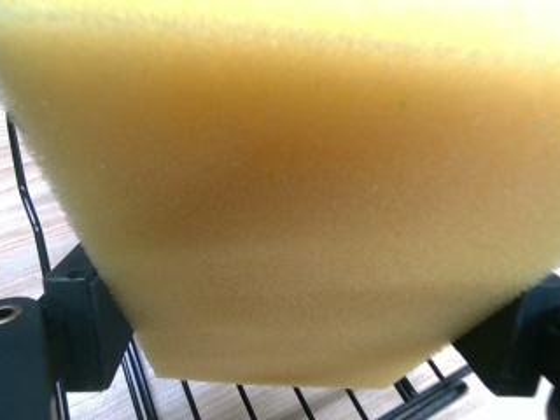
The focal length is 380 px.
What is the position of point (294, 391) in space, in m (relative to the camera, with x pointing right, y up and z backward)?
(0.006, -0.080, -0.169)

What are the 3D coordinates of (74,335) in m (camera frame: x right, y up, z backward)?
(-0.039, -0.024, -0.069)

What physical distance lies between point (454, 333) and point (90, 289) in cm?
7.5

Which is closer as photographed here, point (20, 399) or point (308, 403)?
point (20, 399)

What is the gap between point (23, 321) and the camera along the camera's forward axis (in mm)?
59

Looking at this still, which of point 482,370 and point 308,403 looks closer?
point 482,370

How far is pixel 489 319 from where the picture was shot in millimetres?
79

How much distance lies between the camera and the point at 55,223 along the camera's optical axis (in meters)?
0.20

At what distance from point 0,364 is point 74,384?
2.5 cm

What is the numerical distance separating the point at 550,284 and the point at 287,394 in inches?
4.94

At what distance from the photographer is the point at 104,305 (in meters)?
0.07

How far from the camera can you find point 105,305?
0.07m

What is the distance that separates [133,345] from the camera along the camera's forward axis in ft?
0.56

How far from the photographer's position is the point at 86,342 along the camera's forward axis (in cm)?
6.9

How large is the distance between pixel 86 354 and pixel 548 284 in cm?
8.6

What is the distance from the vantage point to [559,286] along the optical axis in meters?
0.07

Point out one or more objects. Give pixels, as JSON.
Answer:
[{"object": "yellow foam sponge block", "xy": [329, 191]}]
